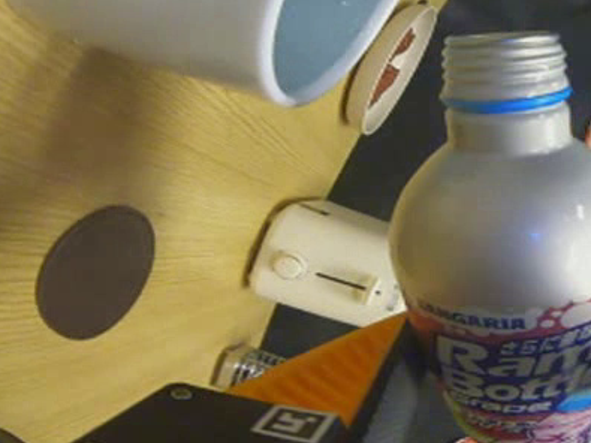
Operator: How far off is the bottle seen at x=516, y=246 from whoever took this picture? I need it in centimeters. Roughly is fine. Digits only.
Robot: 9
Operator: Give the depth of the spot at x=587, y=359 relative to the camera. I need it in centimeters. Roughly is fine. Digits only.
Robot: 10
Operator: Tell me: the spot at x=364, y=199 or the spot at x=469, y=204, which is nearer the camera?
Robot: spot at x=469, y=204
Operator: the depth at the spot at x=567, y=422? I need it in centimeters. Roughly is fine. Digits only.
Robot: 12
